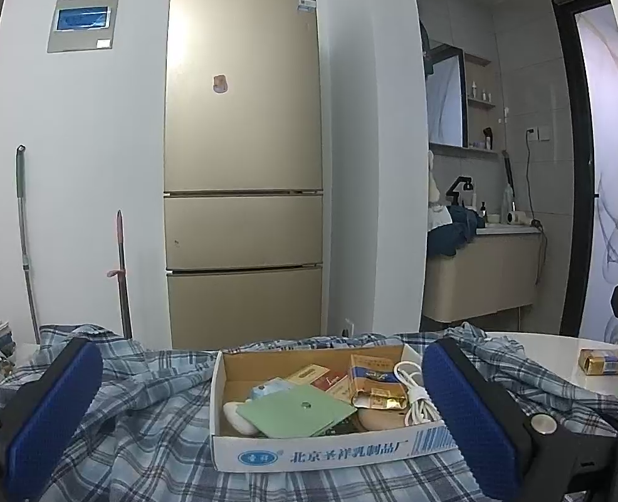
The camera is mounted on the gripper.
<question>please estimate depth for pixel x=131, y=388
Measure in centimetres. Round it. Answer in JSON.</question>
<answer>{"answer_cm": 37}</answer>
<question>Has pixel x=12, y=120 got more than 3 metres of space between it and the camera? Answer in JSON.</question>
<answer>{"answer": false}</answer>
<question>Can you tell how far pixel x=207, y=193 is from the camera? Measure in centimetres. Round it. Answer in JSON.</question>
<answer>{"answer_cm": 117}</answer>
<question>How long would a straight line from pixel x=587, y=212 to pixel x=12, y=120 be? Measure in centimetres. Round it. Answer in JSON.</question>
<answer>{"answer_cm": 293}</answer>
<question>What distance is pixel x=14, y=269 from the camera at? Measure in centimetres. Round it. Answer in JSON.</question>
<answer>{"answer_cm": 140}</answer>
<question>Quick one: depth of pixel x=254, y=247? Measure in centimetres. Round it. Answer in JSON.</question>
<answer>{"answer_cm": 124}</answer>
